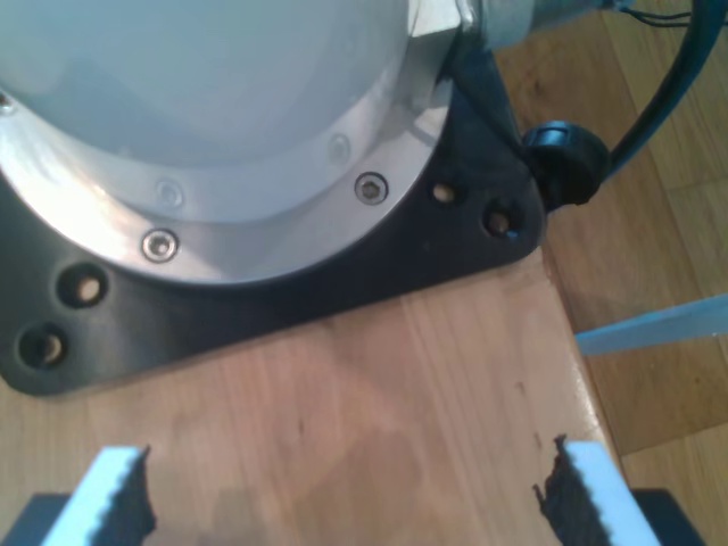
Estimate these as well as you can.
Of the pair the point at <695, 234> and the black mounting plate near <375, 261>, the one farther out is the point at <695, 234>.
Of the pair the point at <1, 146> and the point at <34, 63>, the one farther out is the point at <1, 146>.
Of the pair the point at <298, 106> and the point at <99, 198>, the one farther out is the point at <99, 198>.
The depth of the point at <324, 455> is 18 cm.
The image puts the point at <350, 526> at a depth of 18 cm.
